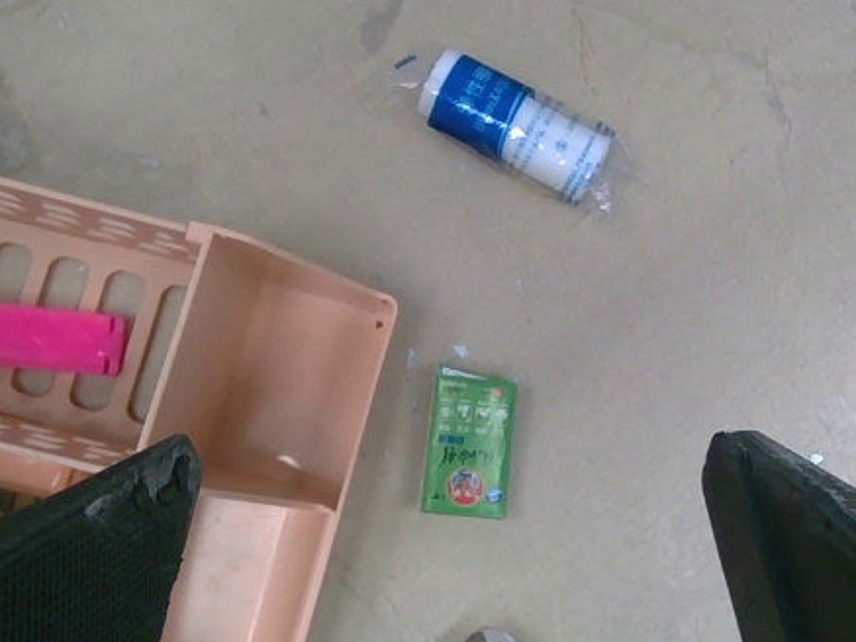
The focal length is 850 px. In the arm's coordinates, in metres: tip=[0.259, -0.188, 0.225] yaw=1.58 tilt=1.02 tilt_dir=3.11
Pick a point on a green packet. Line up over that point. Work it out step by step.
Green packet: at (473, 404)
Spot straight below the gripper: (450, 459)
Gap right in the image ≈ 0.009 m
Gap up in the image ≈ 0.022 m
Image right, in the arm's axes = (cos(yaw), sin(yaw)) = (cos(1.58), sin(1.58)) = (-0.009, 1.000)
Image up, in the arm's axes = (-sin(yaw), cos(yaw)) = (-1.000, -0.009)
Move = gap right × image right + gap up × image up = 0.009 × (-0.009, 1.000) + 0.022 × (-1.000, -0.009) = (-0.022, 0.009) m
Target = tip + move = (0.259, -0.188) + (-0.022, 0.009) = (0.237, -0.179) m
Distance to move = √((-0.022)² + 0.009²) = 0.024 m
Lined up already (within 0.02 m)? 0.024 ≥ 0.02, so no
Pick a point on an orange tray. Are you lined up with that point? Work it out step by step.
Orange tray: at (259, 335)
Spot straight below the gripper: (450, 459)
Gap right in the image ≈ -0.081 m
Gap up in the image ≈ 0.050 m
Image right, in the arm's axes = (cos(yaw), sin(yaw)) = (cos(1.58), sin(1.58)) = (-0.009, 1.000)
Image up, in the arm's axes = (-sin(yaw), cos(yaw)) = (-1.000, -0.009)
Move = gap right × image right + gap up × image up = -0.081 × (-0.009, 1.000) + 0.050 × (-1.000, -0.009) = (-0.049, -0.081) m
Target = tip + move = (0.259, -0.188) + (-0.049, -0.081) = (0.210, -0.269) m
Distance to move = √((-0.049)² + (-0.081)²) = 0.095 m
Lined up (within 0.02 m)? 0.095 ≥ 0.02, so no
